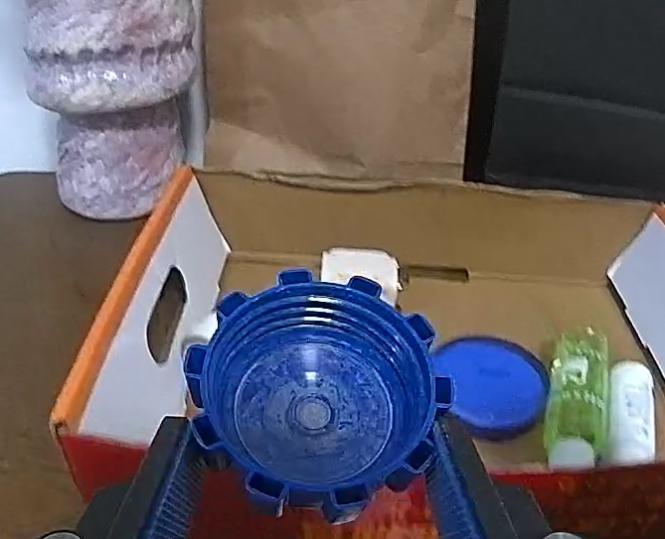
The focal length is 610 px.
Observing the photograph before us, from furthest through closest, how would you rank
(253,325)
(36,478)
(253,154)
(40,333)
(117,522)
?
(253,154), (40,333), (36,478), (253,325), (117,522)

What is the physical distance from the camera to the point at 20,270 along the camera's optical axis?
390 mm

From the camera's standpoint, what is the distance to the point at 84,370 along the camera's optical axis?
0.216 m

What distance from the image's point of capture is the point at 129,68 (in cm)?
38.0

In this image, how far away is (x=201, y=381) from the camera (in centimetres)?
11.4

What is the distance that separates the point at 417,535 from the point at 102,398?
0.133 m

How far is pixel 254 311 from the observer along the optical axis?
0.125 meters

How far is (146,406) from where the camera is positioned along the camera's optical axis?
0.838 feet

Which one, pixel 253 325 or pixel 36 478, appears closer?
pixel 253 325

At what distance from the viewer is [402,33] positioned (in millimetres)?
410

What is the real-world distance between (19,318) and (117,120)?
0.158 metres

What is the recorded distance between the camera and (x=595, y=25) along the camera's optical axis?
36.1 centimetres

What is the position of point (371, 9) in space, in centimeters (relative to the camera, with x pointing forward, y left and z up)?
(40.5, -2.8, 18.4)

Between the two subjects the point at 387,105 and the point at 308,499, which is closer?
the point at 308,499

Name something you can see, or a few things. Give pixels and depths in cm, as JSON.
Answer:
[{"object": "blue lid", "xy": [489, 386], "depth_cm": 30.2}, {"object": "brown paper bag", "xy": [341, 21], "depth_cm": 41.1}, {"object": "cardboard box", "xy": [612, 500], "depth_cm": 20.6}, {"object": "black paper bag", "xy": [641, 21], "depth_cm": 35.6}, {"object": "pink vase", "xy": [105, 40], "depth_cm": 36.0}, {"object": "green bottle", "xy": [580, 386], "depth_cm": 28.2}]

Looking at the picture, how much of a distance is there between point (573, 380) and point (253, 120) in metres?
0.304

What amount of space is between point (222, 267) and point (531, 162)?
225 millimetres

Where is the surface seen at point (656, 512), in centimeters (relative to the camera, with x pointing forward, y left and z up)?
(21.4, -13.5, -10.0)
